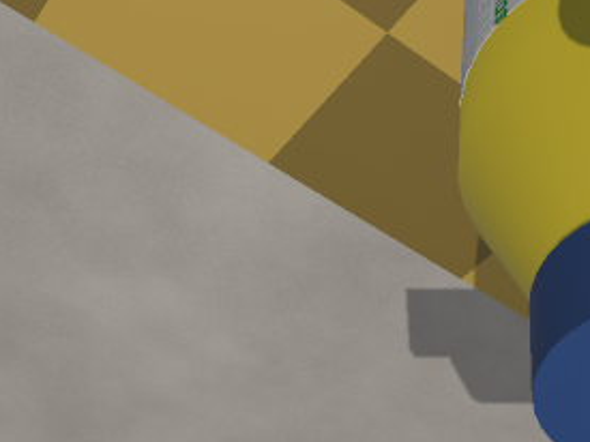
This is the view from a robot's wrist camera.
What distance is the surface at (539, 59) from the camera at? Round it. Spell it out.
Twelve centimetres.

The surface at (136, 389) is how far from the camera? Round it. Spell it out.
Thirty-one centimetres.

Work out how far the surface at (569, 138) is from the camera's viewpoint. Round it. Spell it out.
Eleven centimetres.

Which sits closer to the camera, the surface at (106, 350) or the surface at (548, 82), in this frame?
The surface at (548, 82).

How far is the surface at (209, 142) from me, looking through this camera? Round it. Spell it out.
Twenty-four centimetres.

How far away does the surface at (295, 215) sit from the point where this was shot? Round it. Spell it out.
Twenty-five centimetres.

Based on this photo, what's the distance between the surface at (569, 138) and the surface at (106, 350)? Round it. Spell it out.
Twenty-one centimetres.

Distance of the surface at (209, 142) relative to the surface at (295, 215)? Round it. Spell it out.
Three centimetres.

